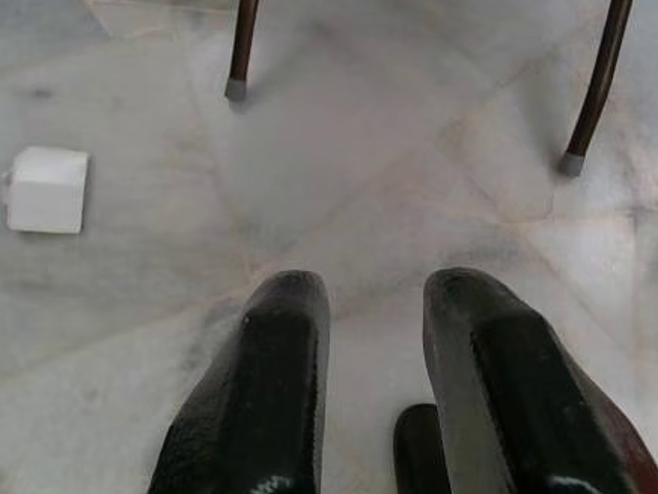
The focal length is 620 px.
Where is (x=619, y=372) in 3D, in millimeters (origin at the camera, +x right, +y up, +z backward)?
(315, -137, -669)

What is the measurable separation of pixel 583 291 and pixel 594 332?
46 millimetres

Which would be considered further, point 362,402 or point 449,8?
point 449,8

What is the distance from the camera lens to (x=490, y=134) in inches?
29.06

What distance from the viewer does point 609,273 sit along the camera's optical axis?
69.4 cm

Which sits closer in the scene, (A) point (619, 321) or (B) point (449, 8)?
(A) point (619, 321)

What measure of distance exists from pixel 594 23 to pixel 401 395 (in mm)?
515

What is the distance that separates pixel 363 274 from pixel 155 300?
0.240 meters

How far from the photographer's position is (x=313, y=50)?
78.1 centimetres

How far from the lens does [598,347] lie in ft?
2.220

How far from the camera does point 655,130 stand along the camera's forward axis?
730 millimetres

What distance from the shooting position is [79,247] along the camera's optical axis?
73.3 centimetres

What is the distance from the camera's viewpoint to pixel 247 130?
0.755m

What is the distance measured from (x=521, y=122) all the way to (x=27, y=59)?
2.076 ft

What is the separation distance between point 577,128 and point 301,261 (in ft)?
1.122

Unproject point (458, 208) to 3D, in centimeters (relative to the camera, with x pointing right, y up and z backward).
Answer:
(15.0, 4.4, -71.9)

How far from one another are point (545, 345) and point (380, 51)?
75.2 centimetres

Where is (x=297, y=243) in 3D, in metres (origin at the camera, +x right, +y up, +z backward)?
(-0.036, 0.004, -0.719)

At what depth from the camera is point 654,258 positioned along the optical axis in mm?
695

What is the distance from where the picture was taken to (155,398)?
2.255ft
